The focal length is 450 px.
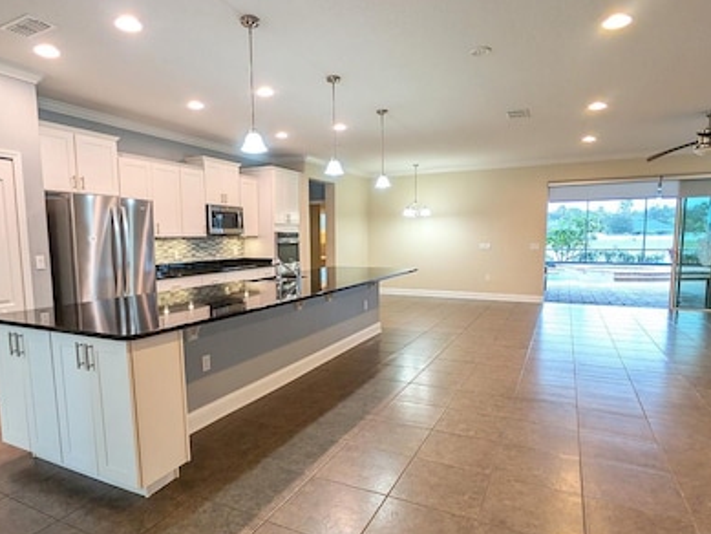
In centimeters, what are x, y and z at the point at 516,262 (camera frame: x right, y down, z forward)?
(310, -5, 894)

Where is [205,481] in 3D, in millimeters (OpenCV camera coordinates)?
(-825, 1176, 2319)

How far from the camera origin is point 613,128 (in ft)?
20.0

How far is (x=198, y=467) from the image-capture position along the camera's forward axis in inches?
97.4

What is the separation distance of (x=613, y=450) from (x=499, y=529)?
120cm

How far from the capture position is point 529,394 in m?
3.75

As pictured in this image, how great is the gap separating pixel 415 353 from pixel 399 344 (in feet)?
1.43

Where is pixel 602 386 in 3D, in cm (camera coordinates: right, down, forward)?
(213, 106, 397)

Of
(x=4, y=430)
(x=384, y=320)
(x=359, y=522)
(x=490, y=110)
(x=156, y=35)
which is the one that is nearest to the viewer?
(x=359, y=522)

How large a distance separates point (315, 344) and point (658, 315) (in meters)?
6.18

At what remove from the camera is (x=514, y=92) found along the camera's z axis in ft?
14.7

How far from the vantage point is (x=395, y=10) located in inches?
112

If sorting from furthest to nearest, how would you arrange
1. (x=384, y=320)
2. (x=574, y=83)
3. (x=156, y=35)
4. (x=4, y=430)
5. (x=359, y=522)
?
1. (x=384, y=320)
2. (x=574, y=83)
3. (x=156, y=35)
4. (x=4, y=430)
5. (x=359, y=522)

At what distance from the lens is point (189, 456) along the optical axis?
2.39 meters

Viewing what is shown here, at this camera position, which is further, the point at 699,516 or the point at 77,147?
the point at 77,147

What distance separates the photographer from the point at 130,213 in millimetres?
4374

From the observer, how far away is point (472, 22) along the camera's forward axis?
9.98 feet

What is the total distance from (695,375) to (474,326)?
2.67m

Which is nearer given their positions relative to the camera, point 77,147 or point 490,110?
point 77,147

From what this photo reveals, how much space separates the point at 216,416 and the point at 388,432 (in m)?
1.25

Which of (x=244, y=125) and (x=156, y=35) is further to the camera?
(x=244, y=125)

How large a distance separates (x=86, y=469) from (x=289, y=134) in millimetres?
4802

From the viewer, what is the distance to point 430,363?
15.2 ft
